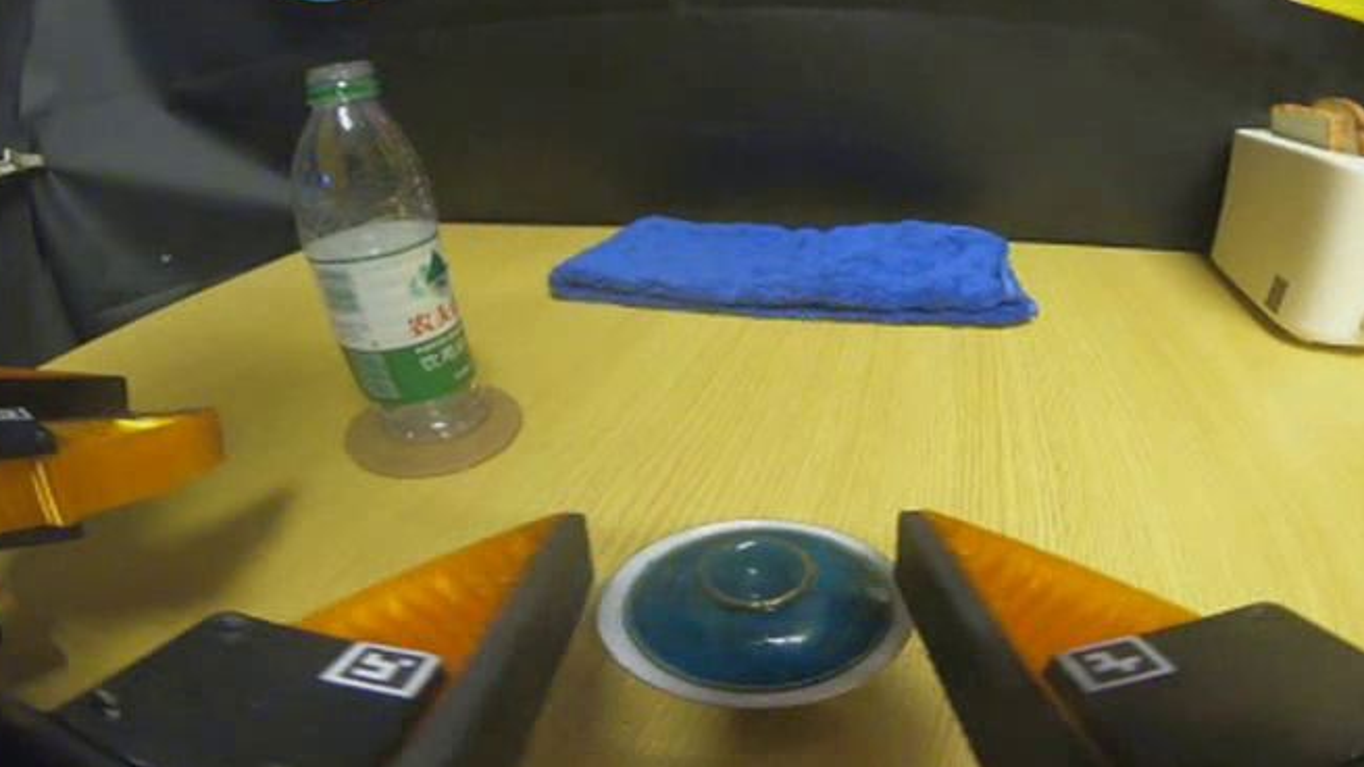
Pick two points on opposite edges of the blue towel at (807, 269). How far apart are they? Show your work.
Actual span: about 32.0 cm
Opposite edges: (563, 262), (1013, 275)
Apparent span = sqrt((1013 - 563)^2 + (275 - 262)^2) = 450 px
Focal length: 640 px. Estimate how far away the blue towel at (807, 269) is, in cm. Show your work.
Depth = focal length * actual span / apparent span = 640 * 32.0 / 450 = 45.5 cm
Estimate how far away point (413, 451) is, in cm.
26.9
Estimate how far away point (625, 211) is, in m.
0.588
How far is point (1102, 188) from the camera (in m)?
0.447
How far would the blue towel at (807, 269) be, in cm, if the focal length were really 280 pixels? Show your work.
Depth = focal length * actual span / apparent span = 280 * 32.0 / 450 = 19.9 cm
